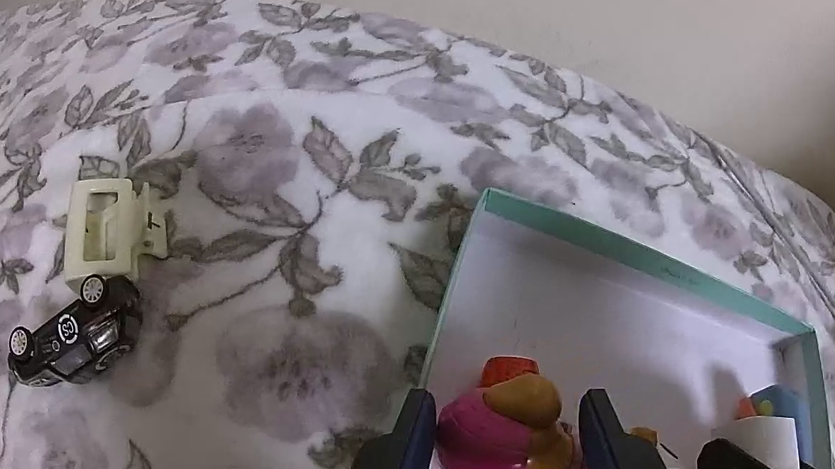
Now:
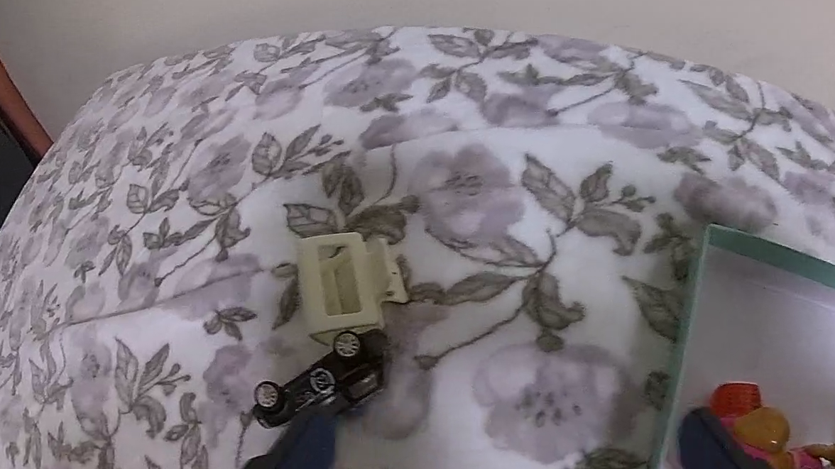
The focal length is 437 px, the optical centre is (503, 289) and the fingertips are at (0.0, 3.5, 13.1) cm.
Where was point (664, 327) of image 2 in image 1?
[430, 298]
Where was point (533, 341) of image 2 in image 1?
[284, 305]
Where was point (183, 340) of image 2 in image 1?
out of view
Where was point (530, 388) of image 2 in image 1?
[275, 356]
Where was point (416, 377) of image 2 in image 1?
[163, 337]
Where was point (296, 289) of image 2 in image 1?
[65, 237]
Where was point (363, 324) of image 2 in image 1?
[113, 272]
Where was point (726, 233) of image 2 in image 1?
[504, 199]
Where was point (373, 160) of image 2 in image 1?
[167, 114]
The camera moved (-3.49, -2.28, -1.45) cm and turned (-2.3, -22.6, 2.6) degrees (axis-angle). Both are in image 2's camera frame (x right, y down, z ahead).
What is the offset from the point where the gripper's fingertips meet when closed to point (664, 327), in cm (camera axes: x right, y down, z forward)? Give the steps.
Match in image 1: (430, 298)
Lens distortion: too large to triangulate
Depth ≈ 20.5 cm
Right of the camera ≈ 7.9 cm
Down from the camera ≈ 1.9 cm
From the fingertips = (right, down, depth) − fingertips = (7.9, 1.9, 20.5) − (0.0, 3.5, 13.1) = (7.9, -1.6, 7.4) cm
Between the fingers? no
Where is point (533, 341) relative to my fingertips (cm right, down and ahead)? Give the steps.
Match in image 1: (284, 305)
Lens distortion: too large to triangulate
Depth ≈ 20.6 cm
Right of the camera = (x − centre x) × depth / focal length = (533 − 503) × 20.6 / 437 = 1.4 cm
Down from the camera = (y − centre y) × depth / focal length = (341 − 289) × 20.6 / 437 = 2.5 cm
From the fingertips = (right, down, depth) − fingertips = (1.4, 2.5, 20.6) − (0.0, 3.5, 13.1) = (1.4, -1.0, 7.5) cm
Between the fingers? no
